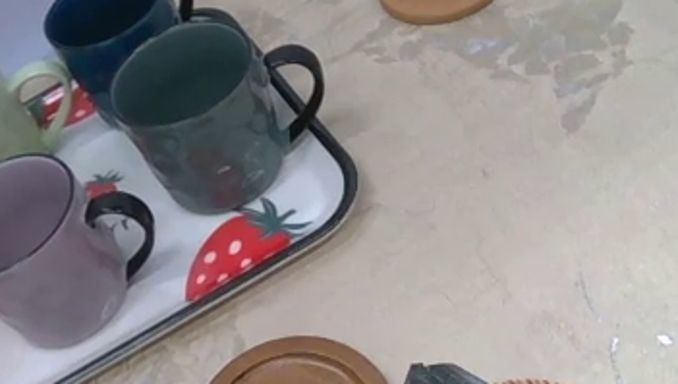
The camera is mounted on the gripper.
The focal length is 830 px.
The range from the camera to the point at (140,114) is 0.497m.
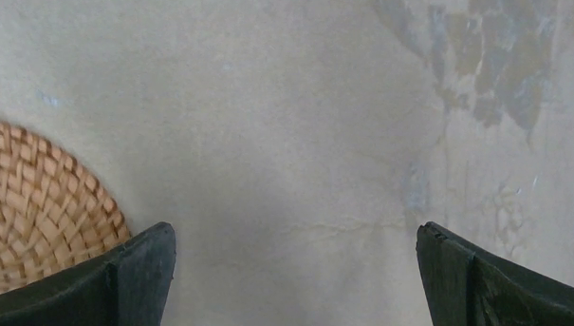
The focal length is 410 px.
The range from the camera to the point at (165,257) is 0.137m.
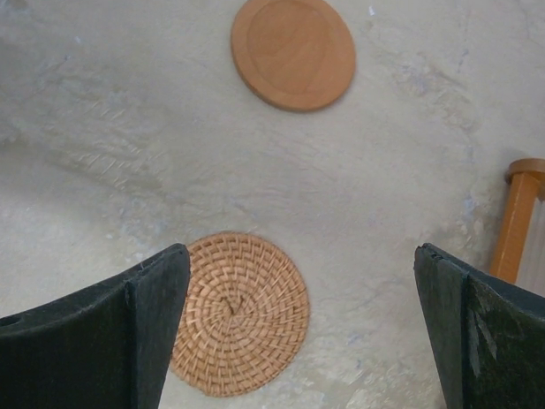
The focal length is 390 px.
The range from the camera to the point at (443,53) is 0.306m.
